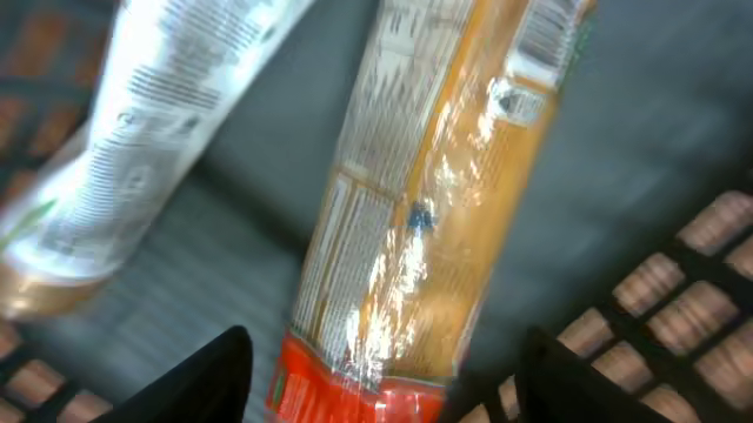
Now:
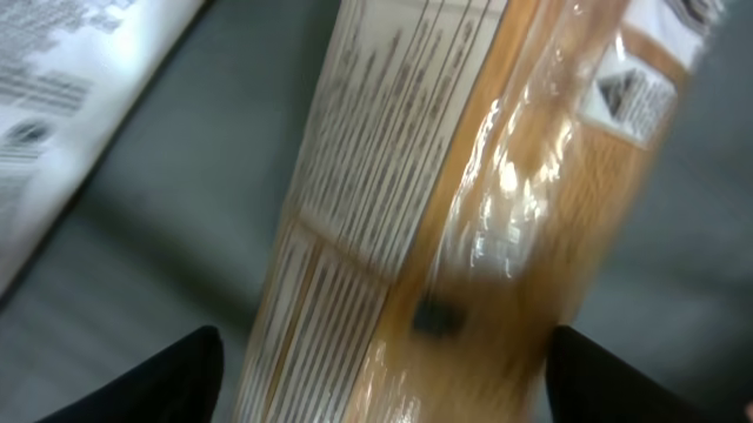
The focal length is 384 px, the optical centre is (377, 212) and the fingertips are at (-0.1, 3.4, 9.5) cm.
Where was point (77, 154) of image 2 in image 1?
[207, 135]
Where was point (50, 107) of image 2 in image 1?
[201, 108]
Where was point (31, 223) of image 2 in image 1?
[174, 180]
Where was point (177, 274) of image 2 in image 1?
[256, 218]
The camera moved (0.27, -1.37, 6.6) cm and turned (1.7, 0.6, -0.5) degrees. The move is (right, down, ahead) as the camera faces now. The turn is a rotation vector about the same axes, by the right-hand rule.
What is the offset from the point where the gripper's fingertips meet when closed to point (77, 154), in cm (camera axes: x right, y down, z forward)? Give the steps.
Match in image 1: (207, 135)
Lens distortion: small
Without the rotation = (207, 135) rotated by (-1.7, -0.6, 0.5) degrees = (204, 145)
Disparity in x = 204 − 77 = 127 px
Pixels from centre = 204 − 377 = -173 px
Depth = (focal length × move right − pixels from centre × move ahead) ÷ disparity = (384 × 0.27 − (-173) × 6.6) ÷ 127 = (103.68 − (-1141.8)) ÷ 127 = 1245.48 ÷ 127 = 9.8 cm
Right of the camera ≈ -7.8 cm
Down from the camera ≈ -1.5 cm
From the fingertips = (right, down, depth) − fingertips = (-7.8, -1.5, 9.8) − (-0.1, 3.4, 9.5) = (-7.7, -4.9, 0.3) cm
Between the fingers? no
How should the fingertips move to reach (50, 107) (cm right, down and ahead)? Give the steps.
Match in image 1: (201, 108)
Lens distortion: small
Without the rotation = (201, 108) rotated by (-1.7, -0.6, 0.5) degrees = (198, 118)
Disparity in x = 198 − 50 = 148 px
Pixels from centre = 198 − 377 = -179 px
Depth = (focal length × move right − pixels from centre × move ahead) ÷ disparity = (384 × 0.27 − (-179) × 6.6) ÷ 148 = (103.68 − (-1181.4)) ÷ 148 = 1285.08 ÷ 148 = 8.7 cm
Right of the camera = (x − centre x) × depth ÷ focal length = (50 − 377) × 8.7 ÷ 384 = -7.4 cm
Down from the camera = (y − centre y) × depth ÷ focal length = (107 − 212) × 8.7 ÷ 384 = -2.4 cm
From the fingertips = (right, down, depth) − fingertips = (-7.4, -2.4, 8.7) − (-0.1, 3.4, 9.5) = (-7.3, -5.8, -0.8) cm
Between the fingers? no
